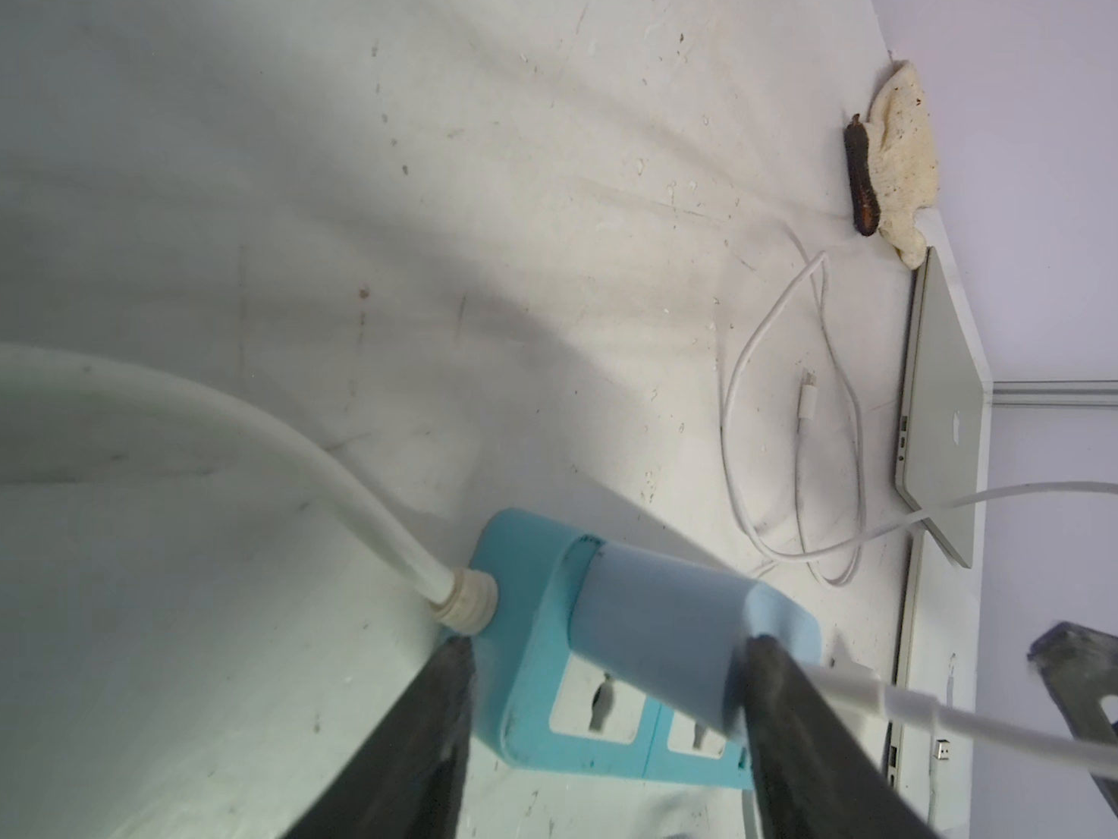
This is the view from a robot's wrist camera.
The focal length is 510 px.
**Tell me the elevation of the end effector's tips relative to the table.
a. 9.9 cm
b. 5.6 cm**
b

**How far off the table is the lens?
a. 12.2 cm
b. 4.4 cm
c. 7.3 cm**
a

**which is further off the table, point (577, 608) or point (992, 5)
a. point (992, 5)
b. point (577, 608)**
a

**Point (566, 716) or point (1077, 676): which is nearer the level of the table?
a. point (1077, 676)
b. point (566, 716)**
b

